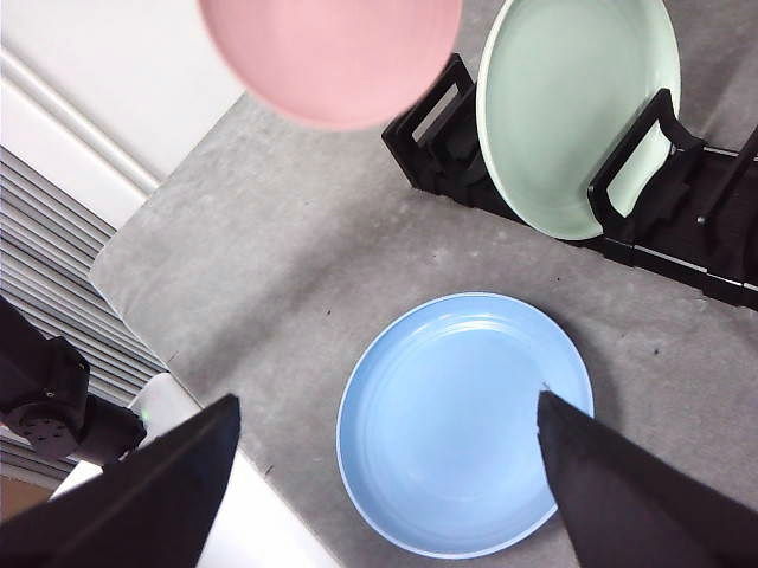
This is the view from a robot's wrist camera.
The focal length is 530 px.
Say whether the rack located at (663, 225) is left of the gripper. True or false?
False
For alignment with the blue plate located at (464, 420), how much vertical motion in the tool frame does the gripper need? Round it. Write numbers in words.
Down by seventeen centimetres
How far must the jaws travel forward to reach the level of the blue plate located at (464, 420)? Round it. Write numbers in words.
Twenty-four centimetres
